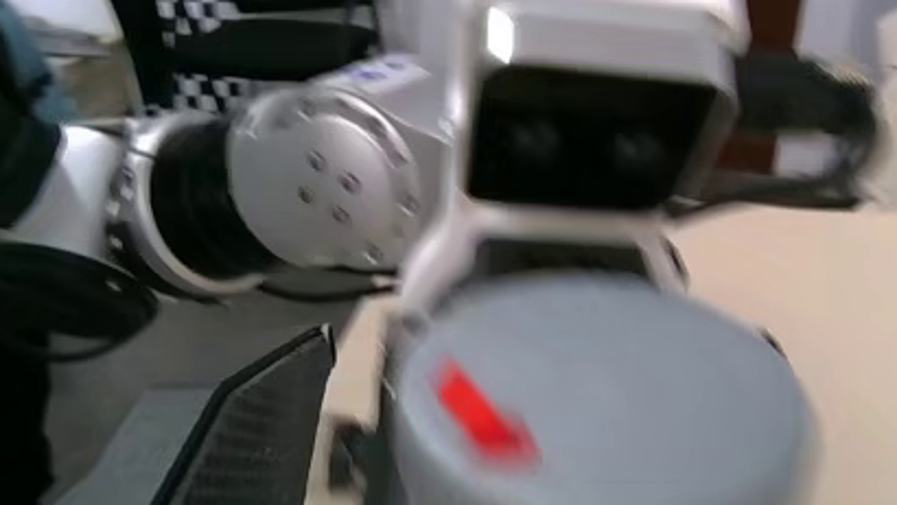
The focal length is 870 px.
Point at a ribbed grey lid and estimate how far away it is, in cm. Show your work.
Location: (624, 403)
Edge pixels: (397, 418), (808, 418)
Apparent span = 808 - 397 = 411 px
Physical span ~ 4.4 cm
Distance from the camera = focal length * physical span / apparent span = 870 * 4.4 / 411 = 9.3 cm
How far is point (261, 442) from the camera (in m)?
0.080
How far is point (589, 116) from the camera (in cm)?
13.5
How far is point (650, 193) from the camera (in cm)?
15.3
